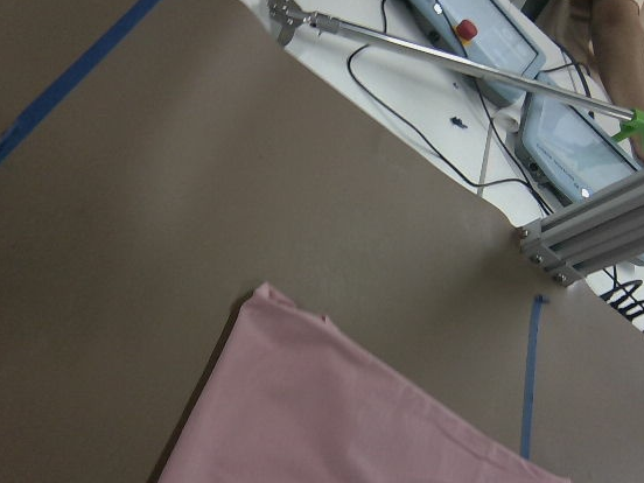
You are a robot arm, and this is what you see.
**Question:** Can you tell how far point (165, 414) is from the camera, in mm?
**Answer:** approximately 269 mm

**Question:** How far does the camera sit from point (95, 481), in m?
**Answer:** approximately 0.240 m

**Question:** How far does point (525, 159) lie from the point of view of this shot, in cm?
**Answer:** approximately 79.0 cm

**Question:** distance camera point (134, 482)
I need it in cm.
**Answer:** approximately 24.9 cm

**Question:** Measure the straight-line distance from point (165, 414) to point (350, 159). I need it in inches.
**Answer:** approximately 9.5 in

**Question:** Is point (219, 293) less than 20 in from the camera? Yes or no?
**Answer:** yes

